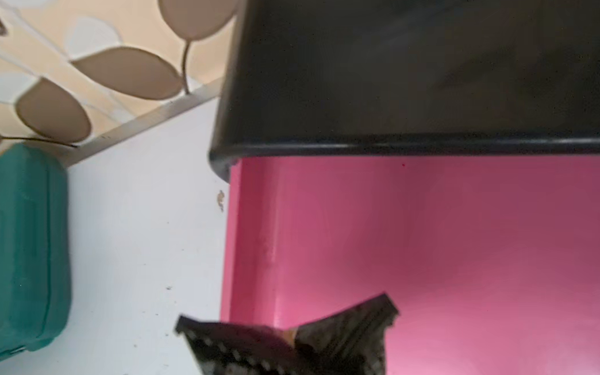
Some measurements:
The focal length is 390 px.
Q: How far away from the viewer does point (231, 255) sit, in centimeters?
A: Around 16.6 cm.
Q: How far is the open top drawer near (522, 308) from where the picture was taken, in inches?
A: Around 5.8 in.
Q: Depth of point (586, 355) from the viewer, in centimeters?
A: Around 14.0 cm.
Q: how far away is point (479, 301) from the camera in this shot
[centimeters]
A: Around 15.2 cm.
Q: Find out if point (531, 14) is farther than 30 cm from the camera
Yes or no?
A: No.
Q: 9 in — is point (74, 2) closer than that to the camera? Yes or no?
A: No.
